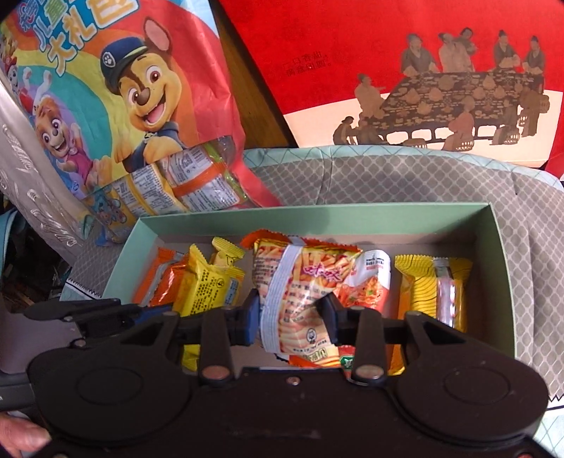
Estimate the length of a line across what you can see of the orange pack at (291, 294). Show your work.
Real span ≈ 6.1 cm
Edges: (281, 352), (302, 238)
Span in pixels = √((302 − 281)² + (352 − 238)²) = 116 px
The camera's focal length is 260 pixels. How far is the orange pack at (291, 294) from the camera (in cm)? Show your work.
Depth = focal length × real span / span in pixels = 260 × 6.1 / 116 = 13.7 cm
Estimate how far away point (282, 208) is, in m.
0.23
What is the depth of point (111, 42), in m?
0.17
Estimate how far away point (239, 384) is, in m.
0.05
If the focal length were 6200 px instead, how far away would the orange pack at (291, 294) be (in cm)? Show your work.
Depth = focal length × real span / span in pixels = 6200 × 6.1 / 116 = 326.0 cm
